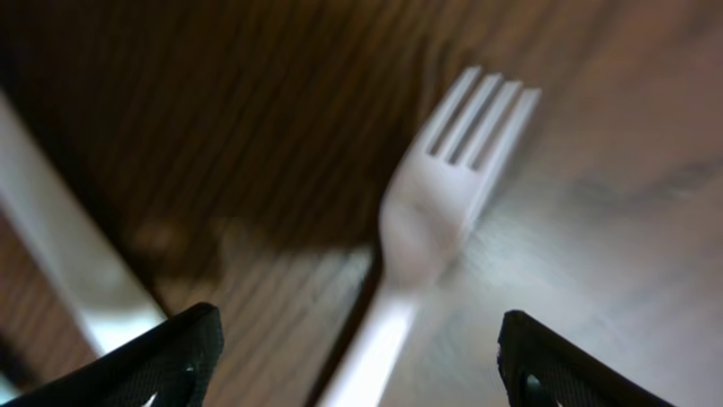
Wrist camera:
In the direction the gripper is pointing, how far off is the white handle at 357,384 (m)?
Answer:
~0.018 m
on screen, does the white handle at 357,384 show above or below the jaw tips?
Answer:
below
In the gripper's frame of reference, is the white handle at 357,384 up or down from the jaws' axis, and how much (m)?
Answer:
down by 0.040 m
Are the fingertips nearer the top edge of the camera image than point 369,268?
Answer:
no
